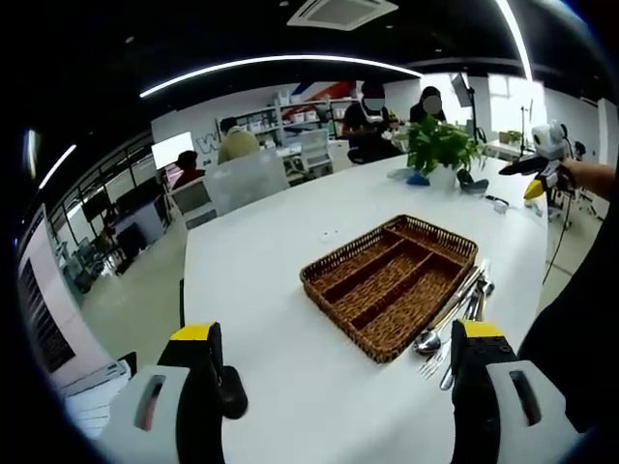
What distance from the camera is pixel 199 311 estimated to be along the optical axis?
0.40 meters

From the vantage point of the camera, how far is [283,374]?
0.899 feet

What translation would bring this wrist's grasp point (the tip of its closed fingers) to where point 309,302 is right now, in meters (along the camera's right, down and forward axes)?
(-0.039, 0.082, 0.284)

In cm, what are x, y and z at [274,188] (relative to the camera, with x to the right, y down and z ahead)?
(-33.3, -30.0, 118.6)

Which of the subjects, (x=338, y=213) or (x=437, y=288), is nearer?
(x=437, y=288)

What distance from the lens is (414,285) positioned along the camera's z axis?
39.0cm

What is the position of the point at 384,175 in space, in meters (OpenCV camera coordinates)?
(0.311, -0.352, 1.077)

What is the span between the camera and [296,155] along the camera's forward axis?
2.84 meters

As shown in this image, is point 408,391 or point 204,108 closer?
point 408,391

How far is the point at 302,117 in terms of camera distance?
4339 mm

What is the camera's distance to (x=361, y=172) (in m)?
1.20

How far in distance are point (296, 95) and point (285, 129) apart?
3.167ft

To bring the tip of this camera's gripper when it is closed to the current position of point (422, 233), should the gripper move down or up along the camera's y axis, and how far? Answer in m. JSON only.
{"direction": "up", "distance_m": 0.064}

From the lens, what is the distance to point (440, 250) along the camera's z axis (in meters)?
0.47

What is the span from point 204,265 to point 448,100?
574.1cm

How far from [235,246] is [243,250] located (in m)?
0.06

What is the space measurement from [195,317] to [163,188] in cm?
455.1

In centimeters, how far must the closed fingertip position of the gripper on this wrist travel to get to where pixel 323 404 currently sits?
21.7

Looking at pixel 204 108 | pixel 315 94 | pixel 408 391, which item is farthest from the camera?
pixel 315 94

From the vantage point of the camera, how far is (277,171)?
3.861 ft

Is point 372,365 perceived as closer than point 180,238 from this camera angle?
Yes

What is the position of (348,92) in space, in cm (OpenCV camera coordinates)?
(55.8, -413.7, 469.3)

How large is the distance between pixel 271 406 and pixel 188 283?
452 mm

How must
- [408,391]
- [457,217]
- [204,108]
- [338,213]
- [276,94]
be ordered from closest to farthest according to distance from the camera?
[408,391], [457,217], [338,213], [204,108], [276,94]

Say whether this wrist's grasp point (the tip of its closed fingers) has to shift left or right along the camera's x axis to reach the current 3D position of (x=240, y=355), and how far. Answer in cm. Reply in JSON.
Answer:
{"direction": "left", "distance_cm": 16.1}

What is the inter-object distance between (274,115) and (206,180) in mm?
4211

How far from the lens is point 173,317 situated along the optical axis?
132.4cm
